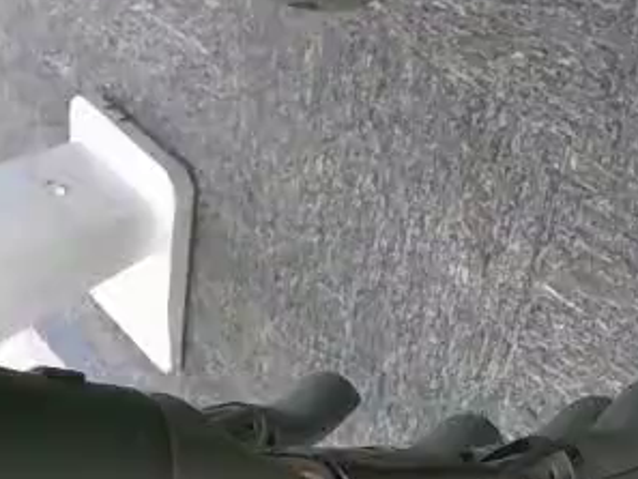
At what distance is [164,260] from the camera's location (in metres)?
1.187

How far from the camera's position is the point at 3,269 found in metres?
1.061

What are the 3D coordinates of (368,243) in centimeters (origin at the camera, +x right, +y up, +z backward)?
(5.0, -0.5, -90.8)

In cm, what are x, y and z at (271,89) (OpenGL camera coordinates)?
(-4.4, 15.0, -96.8)

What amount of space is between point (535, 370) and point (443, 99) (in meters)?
0.242

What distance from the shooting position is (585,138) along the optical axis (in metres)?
0.682

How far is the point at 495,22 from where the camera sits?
2.376ft

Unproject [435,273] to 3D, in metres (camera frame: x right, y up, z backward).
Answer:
(0.108, -0.032, -0.845)

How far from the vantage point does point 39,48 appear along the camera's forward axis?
137.6cm

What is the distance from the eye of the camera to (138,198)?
3.845ft

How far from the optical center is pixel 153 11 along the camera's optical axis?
3.637ft

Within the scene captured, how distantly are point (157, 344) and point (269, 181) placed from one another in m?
0.369

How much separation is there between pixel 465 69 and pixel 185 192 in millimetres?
479

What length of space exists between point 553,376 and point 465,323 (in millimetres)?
102

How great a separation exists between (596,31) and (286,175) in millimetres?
410

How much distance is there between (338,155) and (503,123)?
21.3cm

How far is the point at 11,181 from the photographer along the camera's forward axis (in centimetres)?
119.2

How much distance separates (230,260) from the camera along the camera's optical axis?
111.5cm
